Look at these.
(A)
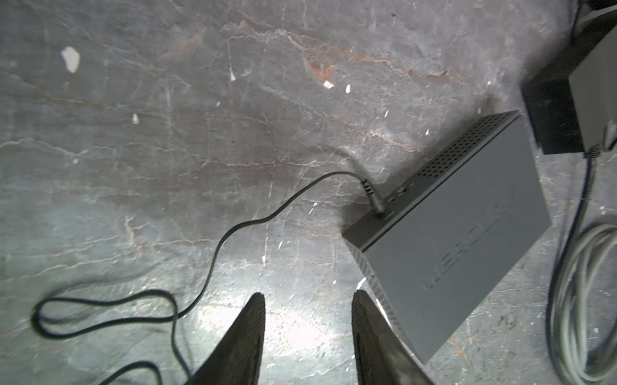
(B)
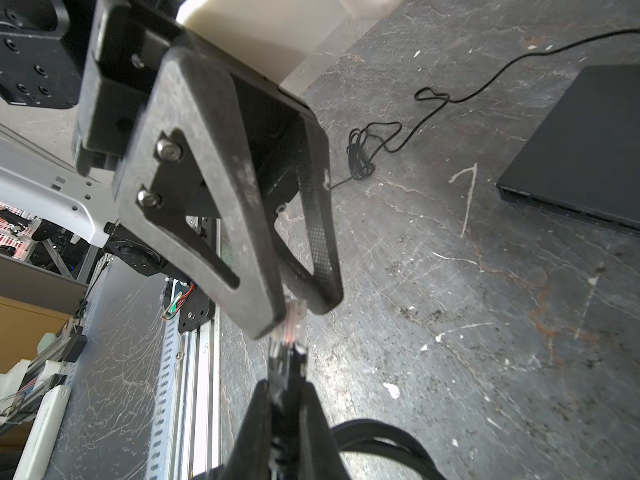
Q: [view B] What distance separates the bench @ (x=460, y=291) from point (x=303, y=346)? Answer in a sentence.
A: The Euclidean distance from the bench @ (x=460, y=291) to point (x=303, y=346) measures 7.0 in.
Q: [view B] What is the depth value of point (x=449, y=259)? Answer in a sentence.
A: The camera is separated from point (x=449, y=259) by 9.3 in.
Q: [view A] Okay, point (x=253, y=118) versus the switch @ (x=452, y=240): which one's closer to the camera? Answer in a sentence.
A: Checking point (x=253, y=118) against the switch @ (x=452, y=240), the one with less depth is point (x=253, y=118).
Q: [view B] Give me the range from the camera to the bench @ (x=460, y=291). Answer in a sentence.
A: The bench @ (x=460, y=291) has a depth from the camera of 8.7 in.
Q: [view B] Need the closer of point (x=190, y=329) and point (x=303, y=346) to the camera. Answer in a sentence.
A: Of the two, point (x=190, y=329) and point (x=303, y=346), the one nearest the camera is point (x=303, y=346).
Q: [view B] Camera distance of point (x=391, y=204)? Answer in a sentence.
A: Relative to the camera, point (x=391, y=204) sits at a depth of 11.4 in.
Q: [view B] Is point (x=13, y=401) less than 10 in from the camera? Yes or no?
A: no
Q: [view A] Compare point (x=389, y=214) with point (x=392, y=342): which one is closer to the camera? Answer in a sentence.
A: In the depth comparison of point (x=389, y=214) and point (x=392, y=342), the closer one is point (x=392, y=342).
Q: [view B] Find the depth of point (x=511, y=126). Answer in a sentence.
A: The depth of point (x=511, y=126) is 10.2 in.
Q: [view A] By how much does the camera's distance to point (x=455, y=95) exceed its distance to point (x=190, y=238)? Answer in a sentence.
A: The range offset of point (x=455, y=95) beyond point (x=190, y=238) is 1.8 in.
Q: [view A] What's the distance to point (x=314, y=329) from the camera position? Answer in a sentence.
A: Along the camera's viewing axis, point (x=314, y=329) is 6.2 in out.
